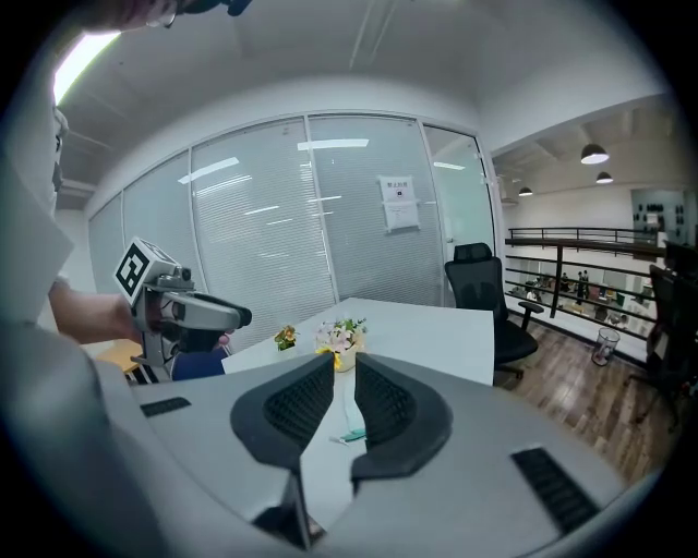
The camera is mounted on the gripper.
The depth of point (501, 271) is 1.12 m.
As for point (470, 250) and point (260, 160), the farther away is point (470, 250).
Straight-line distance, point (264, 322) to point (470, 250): 1.95 m.
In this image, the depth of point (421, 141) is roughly 1.30 m.
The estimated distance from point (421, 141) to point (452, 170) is 0.47 m.
